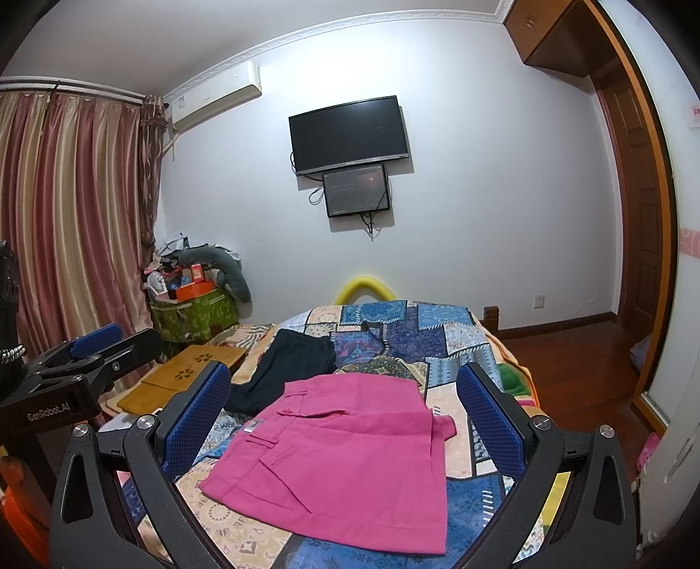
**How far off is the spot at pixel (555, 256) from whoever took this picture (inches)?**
57.2 inches

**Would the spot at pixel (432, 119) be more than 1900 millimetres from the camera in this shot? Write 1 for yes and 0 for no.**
0

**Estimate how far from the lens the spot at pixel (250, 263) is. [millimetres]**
1911 millimetres

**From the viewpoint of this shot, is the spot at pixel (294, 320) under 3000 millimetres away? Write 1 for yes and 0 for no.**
1

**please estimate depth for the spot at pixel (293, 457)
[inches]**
12.3 inches

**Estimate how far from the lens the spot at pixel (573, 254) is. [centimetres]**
141.3 centimetres

